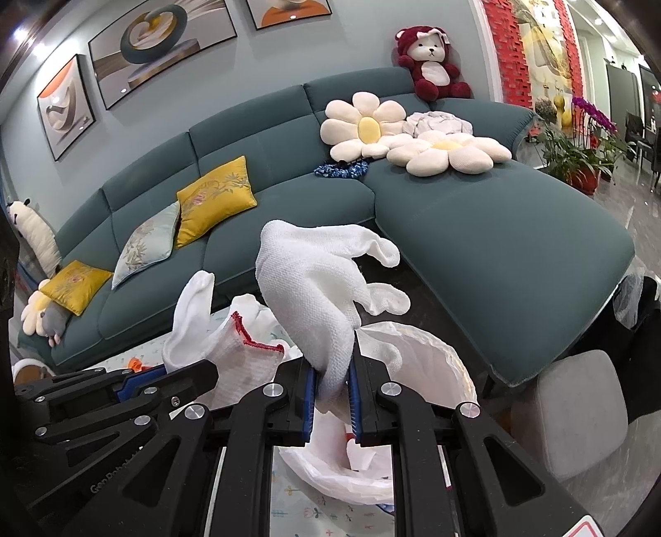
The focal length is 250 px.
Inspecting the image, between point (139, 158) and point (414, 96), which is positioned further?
point (414, 96)

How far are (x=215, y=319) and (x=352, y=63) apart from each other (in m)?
1.671

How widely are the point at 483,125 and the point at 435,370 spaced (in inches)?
50.27

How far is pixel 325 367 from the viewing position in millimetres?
91

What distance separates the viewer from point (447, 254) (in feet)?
1.857

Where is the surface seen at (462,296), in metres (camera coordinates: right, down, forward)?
(0.286, 0.041, 0.510)

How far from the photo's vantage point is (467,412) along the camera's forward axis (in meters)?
0.063

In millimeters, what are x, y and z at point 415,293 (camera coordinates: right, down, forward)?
(338, 64, 1000)

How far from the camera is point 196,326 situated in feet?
0.452

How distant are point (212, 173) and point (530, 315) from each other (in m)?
1.369

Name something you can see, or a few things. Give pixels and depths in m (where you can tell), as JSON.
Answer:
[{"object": "bag-lined bin", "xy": [446, 359], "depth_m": 0.309}, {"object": "grey stool", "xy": [578, 409]}]

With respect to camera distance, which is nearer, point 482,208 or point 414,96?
point 482,208

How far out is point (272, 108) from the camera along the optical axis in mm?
1181

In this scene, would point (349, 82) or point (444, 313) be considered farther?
point (349, 82)

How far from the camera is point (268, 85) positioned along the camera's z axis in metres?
1.185

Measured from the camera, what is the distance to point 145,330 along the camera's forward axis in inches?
35.07

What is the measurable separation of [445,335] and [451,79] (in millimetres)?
1599

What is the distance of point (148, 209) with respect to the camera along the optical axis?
1.177m
